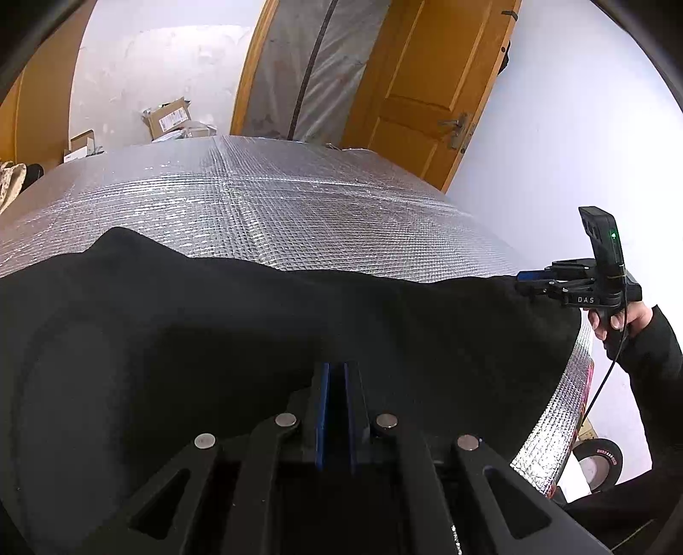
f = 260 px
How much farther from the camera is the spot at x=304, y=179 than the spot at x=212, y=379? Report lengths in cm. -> roughly 23.9cm
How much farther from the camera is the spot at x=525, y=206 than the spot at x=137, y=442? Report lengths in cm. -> roughly 72.5cm
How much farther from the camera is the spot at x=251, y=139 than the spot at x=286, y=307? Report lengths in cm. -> roughly 34.2cm
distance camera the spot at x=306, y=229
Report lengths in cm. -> roughly 23.1cm
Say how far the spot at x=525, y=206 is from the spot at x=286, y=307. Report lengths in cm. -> roughly 107.0cm
